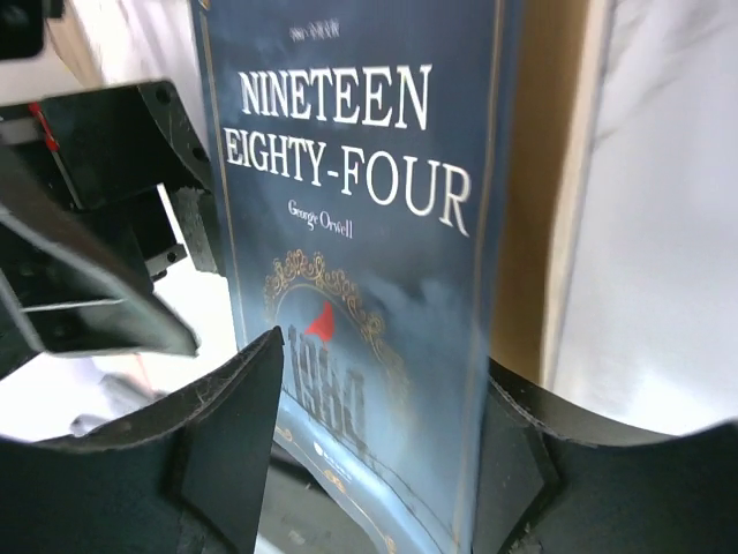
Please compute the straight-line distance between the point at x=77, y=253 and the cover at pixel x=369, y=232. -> 11.7cm
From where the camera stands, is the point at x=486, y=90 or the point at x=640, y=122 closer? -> the point at x=486, y=90
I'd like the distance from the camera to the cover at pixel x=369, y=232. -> 11.9cm
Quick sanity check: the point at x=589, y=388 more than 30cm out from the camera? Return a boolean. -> false
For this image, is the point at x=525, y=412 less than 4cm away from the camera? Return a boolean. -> false
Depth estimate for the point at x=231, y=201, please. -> 17.5cm
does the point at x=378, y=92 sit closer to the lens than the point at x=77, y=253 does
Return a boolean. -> true
